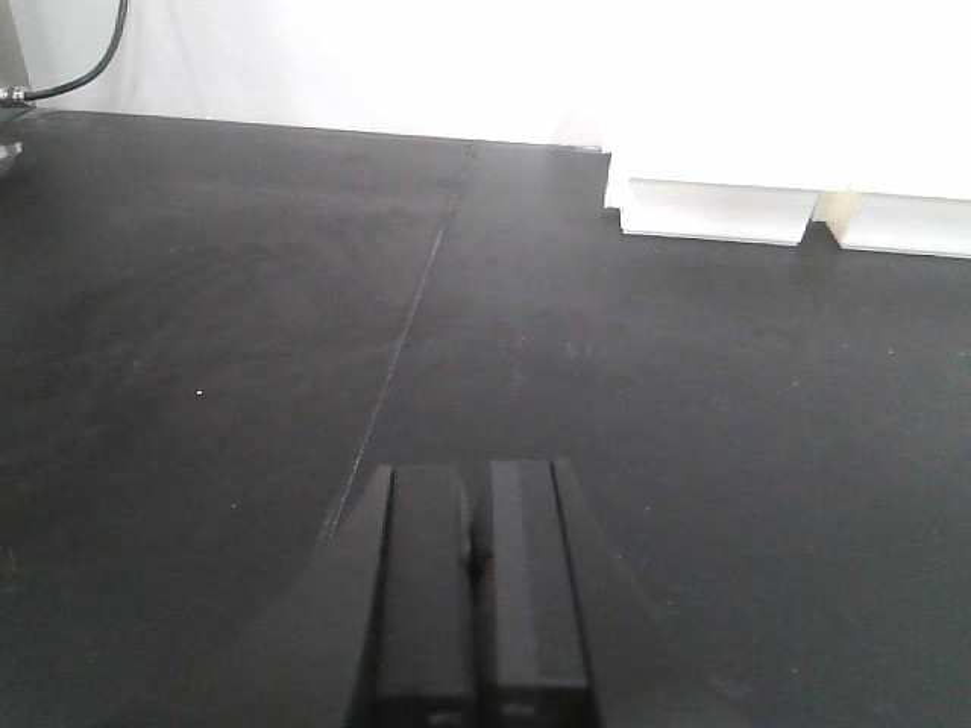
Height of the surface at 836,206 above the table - 2.7 cm
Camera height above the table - 23.9 cm
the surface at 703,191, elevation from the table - 4.2 cm
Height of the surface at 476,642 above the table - 16.9 cm
